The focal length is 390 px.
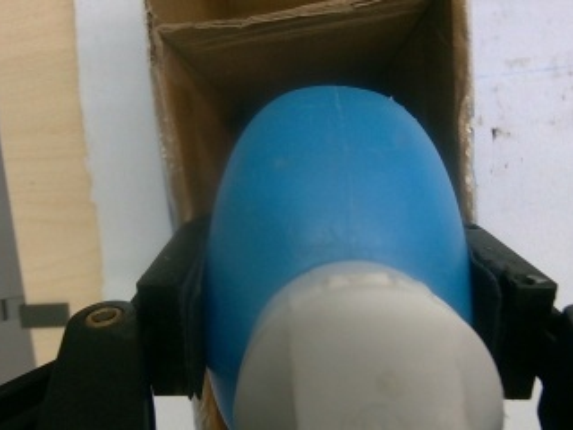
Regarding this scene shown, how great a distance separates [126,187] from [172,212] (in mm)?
196

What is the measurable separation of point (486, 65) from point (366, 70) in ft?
0.451

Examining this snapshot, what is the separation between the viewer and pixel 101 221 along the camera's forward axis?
309mm

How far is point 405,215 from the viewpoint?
0.078m

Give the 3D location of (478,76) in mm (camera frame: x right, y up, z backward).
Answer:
(137, 98, -274)

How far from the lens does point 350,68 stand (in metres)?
0.183

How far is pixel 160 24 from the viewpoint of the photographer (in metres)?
0.124

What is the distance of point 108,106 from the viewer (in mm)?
300

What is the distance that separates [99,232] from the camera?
1.031 ft

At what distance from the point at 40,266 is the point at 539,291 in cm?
36.1

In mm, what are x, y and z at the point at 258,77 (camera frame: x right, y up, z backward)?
(-13, 63, -178)

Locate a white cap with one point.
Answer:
[369, 359]

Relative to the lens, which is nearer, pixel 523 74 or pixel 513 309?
pixel 513 309

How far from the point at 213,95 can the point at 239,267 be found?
12.5cm

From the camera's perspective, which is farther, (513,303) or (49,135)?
(49,135)

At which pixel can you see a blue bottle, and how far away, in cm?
(333, 205), 7.6 cm

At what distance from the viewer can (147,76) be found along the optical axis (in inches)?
11.64

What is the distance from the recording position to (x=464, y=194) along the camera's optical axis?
112mm
